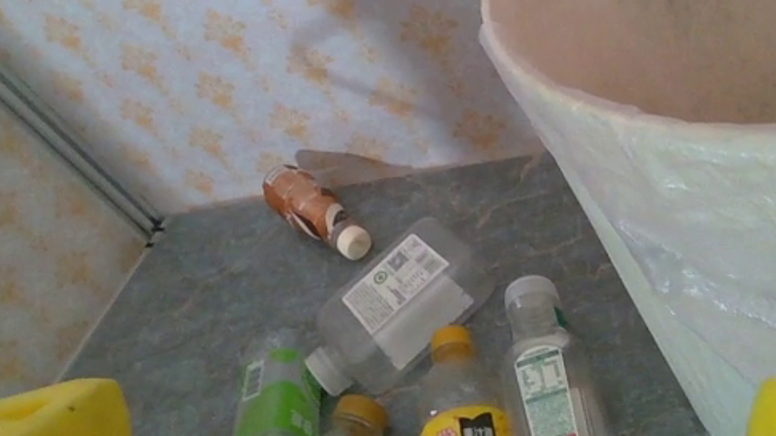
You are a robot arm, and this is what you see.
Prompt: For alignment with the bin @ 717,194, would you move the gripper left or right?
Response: Right

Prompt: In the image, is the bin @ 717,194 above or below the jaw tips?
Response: Above

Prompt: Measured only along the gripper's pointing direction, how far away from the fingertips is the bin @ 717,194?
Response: ~61 mm

